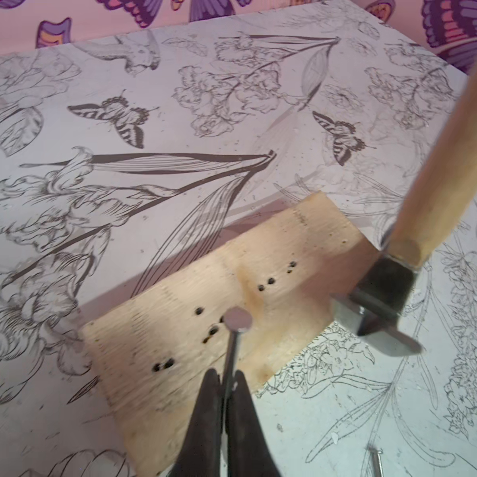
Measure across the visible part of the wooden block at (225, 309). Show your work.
True size ≈ 19.8 cm
Opposite edges: (111, 409), (339, 211)
Apparent size = √((339 - 111)² + (409 - 211)²) = 302 px
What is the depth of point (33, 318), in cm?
18.3
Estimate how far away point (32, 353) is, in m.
0.173
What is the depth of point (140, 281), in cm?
20.7
